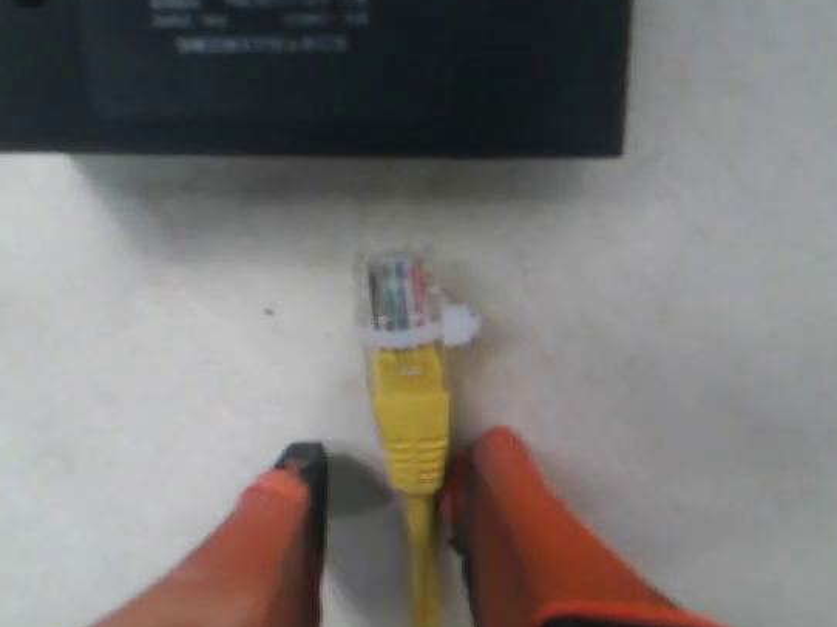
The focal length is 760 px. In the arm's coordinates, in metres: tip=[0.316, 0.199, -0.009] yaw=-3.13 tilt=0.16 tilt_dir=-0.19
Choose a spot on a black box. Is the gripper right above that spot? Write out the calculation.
Black box: at (76, 54)
Spot straight below the gripper: (401, 498)
Offset right in the image: about -0.037 m
Offset up in the image: about 0.065 m
Image right, in the arm's axes = (cos(yaw), sin(yaw)) = (cos(-3.13), sin(-3.13)) = (-1.000, -0.012)
Image up, in the arm's axes = (-sin(yaw), cos(yaw)) = (0.012, -1.000)
Move = offset right * image right + offset up * image up = -0.037 * (-1.000, -0.012) + 0.065 * (0.012, -1.000) = (0.038, -0.065) m
New position = tip + move = (0.316, 0.199) + (0.038, -0.065) = (0.354, 0.134) m
Distance to move = sqrt(0.038^2 + (-0.065)^2) = 0.075 m
Lined up (within 0.02 m)? 0.075 >= 0.02, so no
